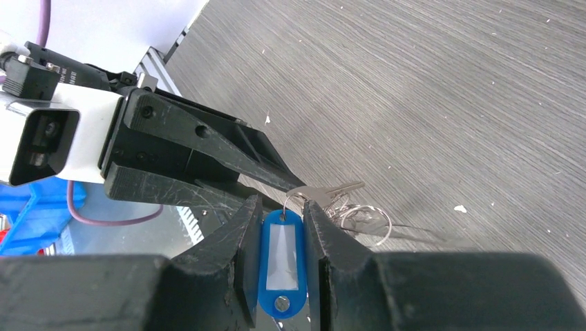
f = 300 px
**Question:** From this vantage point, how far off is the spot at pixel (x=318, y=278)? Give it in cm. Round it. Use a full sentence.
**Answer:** From the lens, the spot at pixel (x=318, y=278) is about 8 cm away.

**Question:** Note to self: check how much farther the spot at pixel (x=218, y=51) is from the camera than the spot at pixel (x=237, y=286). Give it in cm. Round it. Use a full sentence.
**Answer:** From the camera, the spot at pixel (x=218, y=51) is more distant than the spot at pixel (x=237, y=286) by 47 cm.

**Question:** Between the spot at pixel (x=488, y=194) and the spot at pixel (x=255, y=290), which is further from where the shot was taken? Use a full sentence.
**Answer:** Ranking the spot at pixel (x=255, y=290) and the spot at pixel (x=488, y=194) by depth, the farther comes out as the spot at pixel (x=488, y=194).

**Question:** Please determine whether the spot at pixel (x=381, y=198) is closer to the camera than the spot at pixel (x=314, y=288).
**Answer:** No.

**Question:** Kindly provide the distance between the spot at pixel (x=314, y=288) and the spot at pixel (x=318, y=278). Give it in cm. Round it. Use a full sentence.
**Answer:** The 3D distance between the spot at pixel (x=314, y=288) and the spot at pixel (x=318, y=278) comes to 2 cm.

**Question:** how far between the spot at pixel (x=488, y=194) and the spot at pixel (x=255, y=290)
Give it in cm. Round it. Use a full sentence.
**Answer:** The straight-line distance between the spot at pixel (x=488, y=194) and the spot at pixel (x=255, y=290) is 26 cm.

